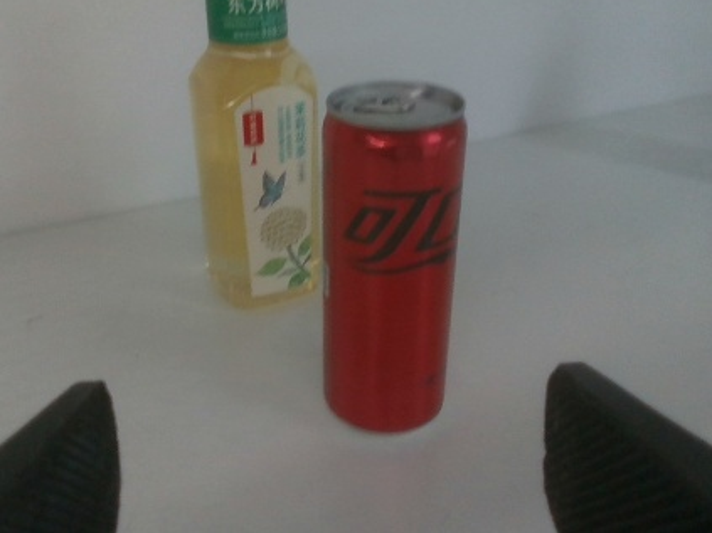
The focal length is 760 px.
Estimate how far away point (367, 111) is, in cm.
28.3
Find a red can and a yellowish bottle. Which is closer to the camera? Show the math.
Red can: pixel (394, 121), depth: about 27.3 cm
Yellowish bottle: pixel (251, 79), depth: about 37.2 cm
Depths: 27.3 < 37.2
Closer: red can
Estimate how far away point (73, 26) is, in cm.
50.3
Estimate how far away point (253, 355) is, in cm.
39.8
